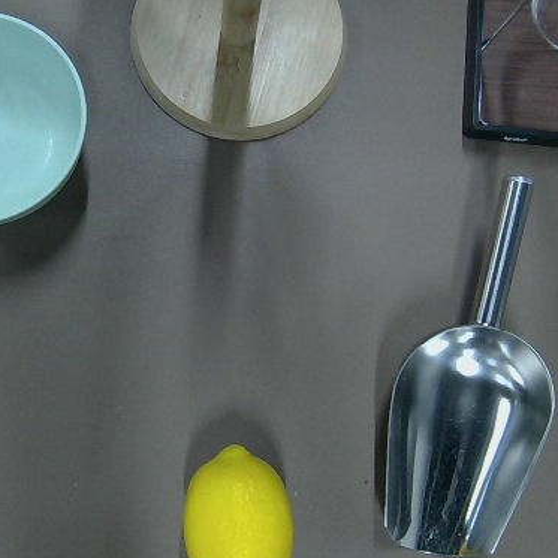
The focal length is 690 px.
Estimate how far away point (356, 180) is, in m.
0.475
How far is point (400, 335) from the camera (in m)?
0.460
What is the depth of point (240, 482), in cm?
38.8
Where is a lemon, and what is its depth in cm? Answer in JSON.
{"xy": [238, 522], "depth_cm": 37.9}
